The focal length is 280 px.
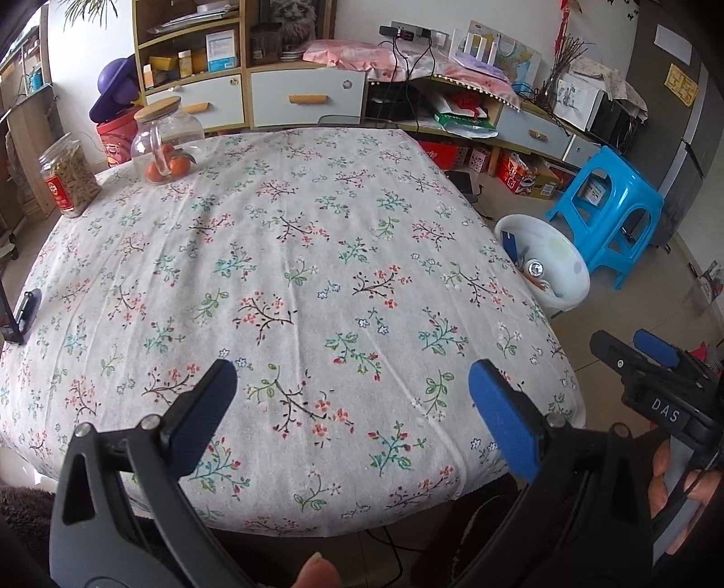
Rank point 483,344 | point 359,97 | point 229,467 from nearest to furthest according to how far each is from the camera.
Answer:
point 229,467
point 483,344
point 359,97

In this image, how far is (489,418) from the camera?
0.086 m

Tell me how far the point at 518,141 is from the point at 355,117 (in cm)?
71.6

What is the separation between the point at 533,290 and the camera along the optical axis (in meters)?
0.307

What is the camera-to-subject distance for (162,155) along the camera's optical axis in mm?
322

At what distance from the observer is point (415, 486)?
0.526 ft

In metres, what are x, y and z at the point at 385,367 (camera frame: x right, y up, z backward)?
(0.027, -0.068, -0.219)

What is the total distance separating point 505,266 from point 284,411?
0.290 m

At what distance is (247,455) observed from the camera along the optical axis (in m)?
0.163

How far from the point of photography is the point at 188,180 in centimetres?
35.9

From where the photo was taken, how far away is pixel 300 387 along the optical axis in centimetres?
20.3

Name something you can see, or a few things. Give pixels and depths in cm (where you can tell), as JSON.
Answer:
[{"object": "snack jar", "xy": [68, 181]}, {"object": "floral tablecloth", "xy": [294, 272], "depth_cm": 27.4}]

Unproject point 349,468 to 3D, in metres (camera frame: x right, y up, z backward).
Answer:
(-0.002, -0.129, -0.165)

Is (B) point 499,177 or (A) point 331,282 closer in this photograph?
(A) point 331,282

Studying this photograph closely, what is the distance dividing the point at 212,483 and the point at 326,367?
0.133m

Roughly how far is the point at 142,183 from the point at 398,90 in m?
0.820

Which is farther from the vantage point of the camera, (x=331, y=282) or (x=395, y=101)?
(x=395, y=101)

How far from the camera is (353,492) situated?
0.155 meters
